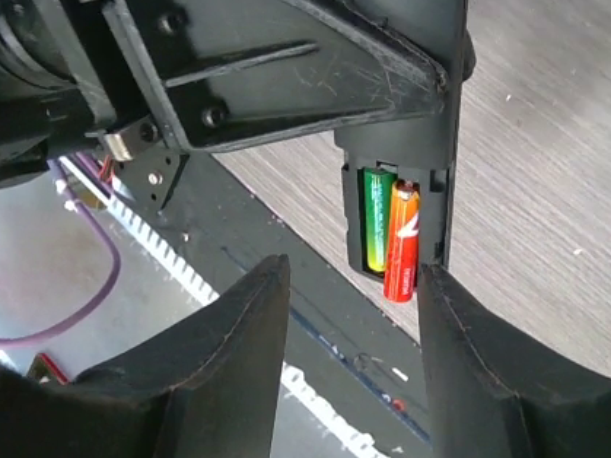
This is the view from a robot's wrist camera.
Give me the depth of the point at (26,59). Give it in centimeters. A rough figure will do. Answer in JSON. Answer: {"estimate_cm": 20}
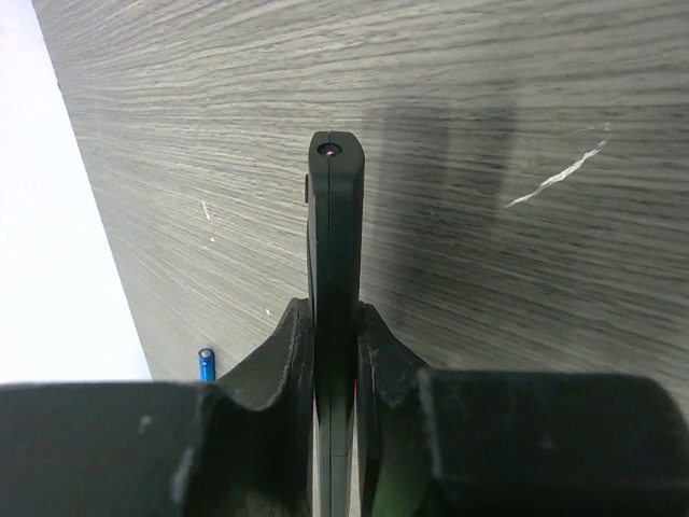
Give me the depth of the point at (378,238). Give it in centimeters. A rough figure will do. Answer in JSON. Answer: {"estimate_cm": 14}
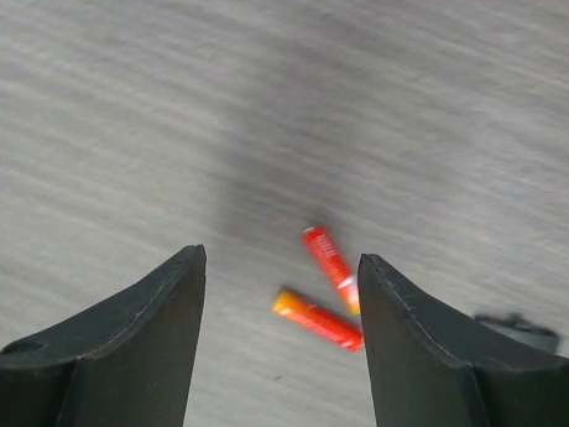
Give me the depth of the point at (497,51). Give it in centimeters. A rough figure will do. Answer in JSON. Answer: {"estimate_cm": 20}
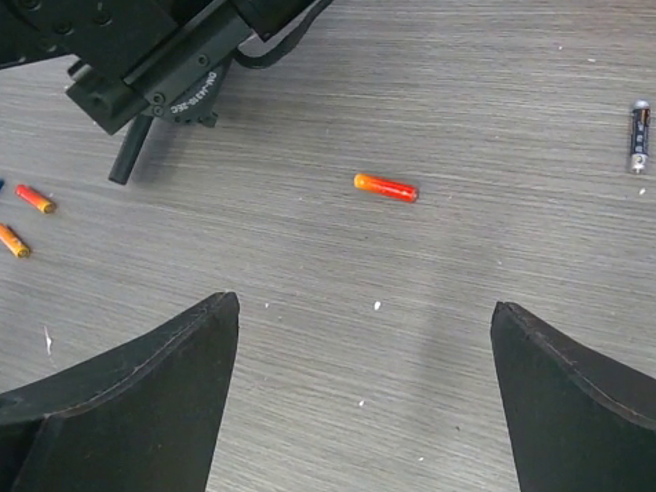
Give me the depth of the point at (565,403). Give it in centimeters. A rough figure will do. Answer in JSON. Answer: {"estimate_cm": 9}
